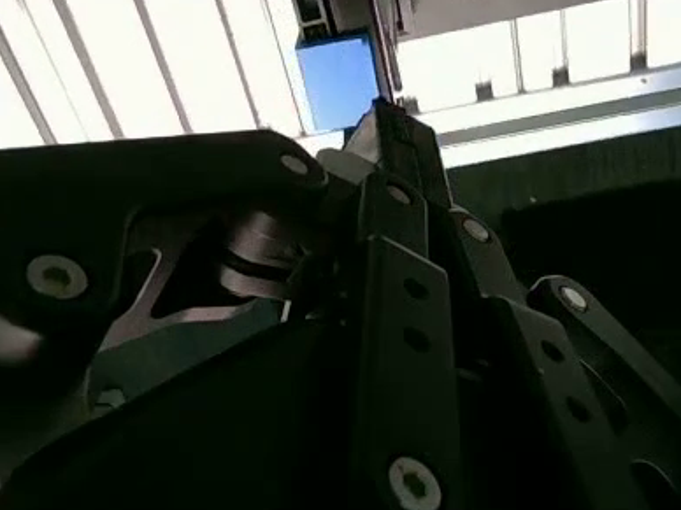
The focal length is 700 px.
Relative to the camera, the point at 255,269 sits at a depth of 11 centimetres.
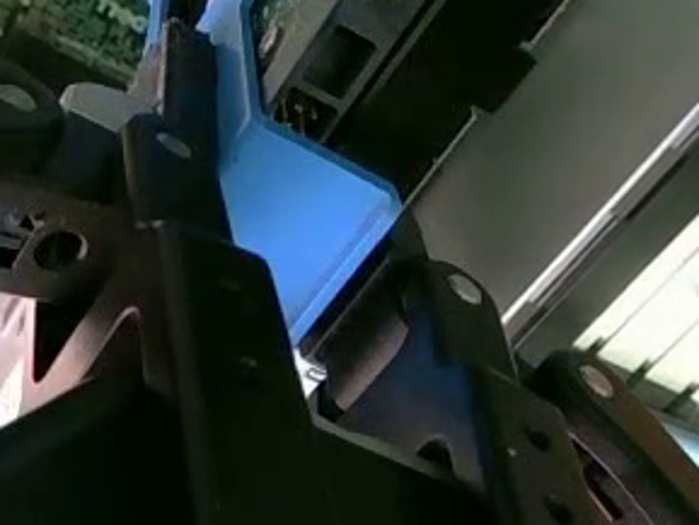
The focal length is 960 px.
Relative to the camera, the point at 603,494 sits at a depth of 12 centimetres.
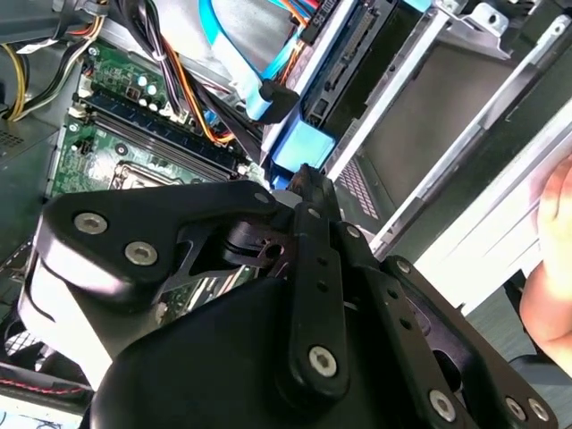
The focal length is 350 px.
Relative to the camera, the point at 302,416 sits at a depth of 6 centimetres.
